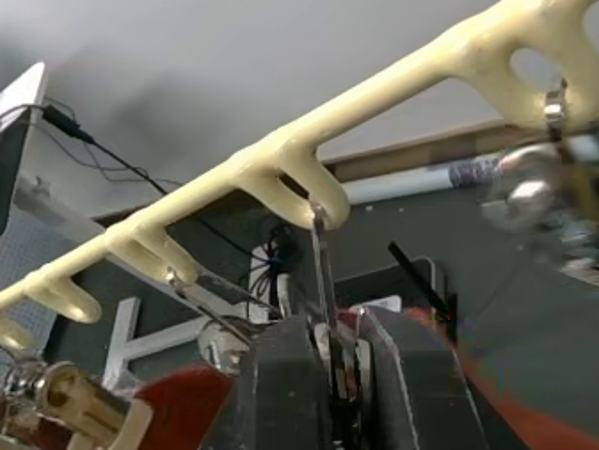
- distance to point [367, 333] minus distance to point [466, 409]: 2.3cm
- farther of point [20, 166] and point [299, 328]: Point [20, 166]
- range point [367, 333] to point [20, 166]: 99.5cm
